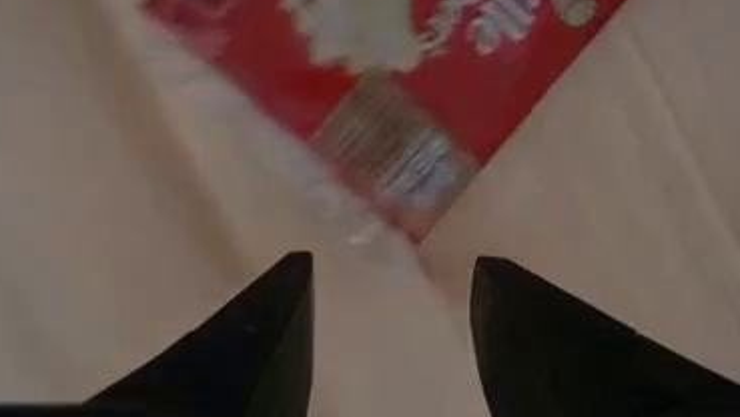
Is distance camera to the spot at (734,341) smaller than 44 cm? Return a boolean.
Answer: True
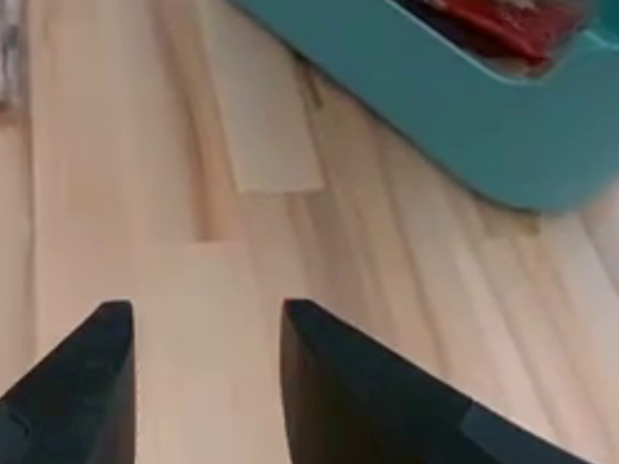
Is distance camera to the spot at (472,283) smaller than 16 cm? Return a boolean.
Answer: False
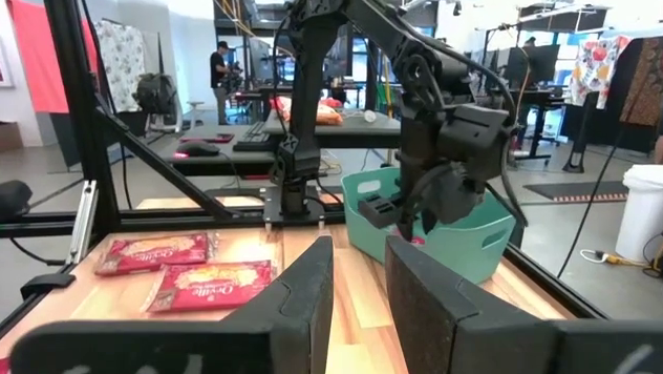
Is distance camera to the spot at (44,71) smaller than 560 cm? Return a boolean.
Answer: True
